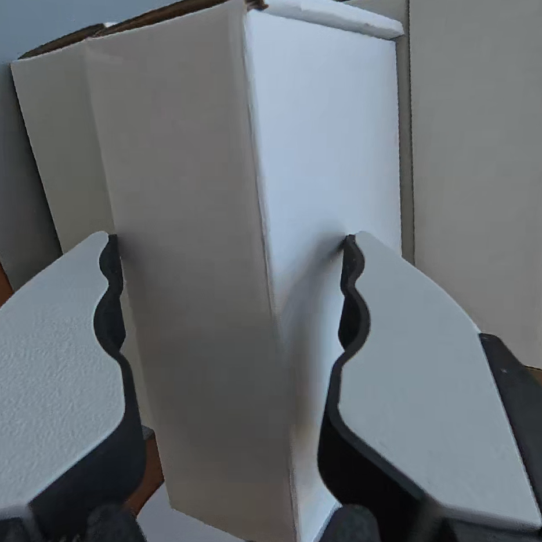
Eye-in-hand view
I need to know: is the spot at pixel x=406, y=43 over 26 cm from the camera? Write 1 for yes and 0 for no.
0
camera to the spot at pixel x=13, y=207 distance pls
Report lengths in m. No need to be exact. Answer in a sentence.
The spot at pixel x=13, y=207 is at a depth of 0.17 m.
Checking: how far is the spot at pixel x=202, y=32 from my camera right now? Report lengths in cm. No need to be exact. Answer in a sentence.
From where the picture was taken, the spot at pixel x=202, y=32 is about 10 cm away.
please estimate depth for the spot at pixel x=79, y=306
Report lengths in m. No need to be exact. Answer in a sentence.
The spot at pixel x=79, y=306 appears at a camera distance of 0.09 m.
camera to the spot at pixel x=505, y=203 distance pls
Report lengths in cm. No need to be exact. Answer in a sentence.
The distance from the camera to the spot at pixel x=505, y=203 is 18 cm.
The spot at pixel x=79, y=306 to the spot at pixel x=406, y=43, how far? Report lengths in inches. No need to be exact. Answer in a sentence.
The Euclidean distance from the spot at pixel x=79, y=306 to the spot at pixel x=406, y=43 measures 6 in.
